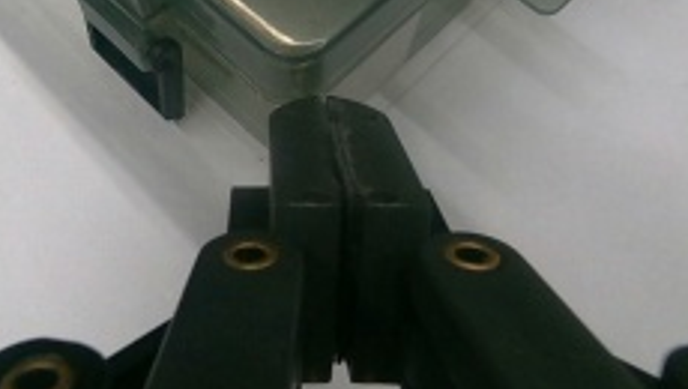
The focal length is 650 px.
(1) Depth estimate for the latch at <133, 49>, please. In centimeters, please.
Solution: 11.5 centimeters.
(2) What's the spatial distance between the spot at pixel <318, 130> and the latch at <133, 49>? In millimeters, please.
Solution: Somewhere around 48 millimeters.
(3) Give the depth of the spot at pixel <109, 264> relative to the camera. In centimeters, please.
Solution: I'd say 12.7 centimeters.
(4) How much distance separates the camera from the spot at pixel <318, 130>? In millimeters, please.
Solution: That's 89 millimeters.
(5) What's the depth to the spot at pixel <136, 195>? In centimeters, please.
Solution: Roughly 13.2 centimeters from the viewpoint.
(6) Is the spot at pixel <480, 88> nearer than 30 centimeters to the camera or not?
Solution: yes
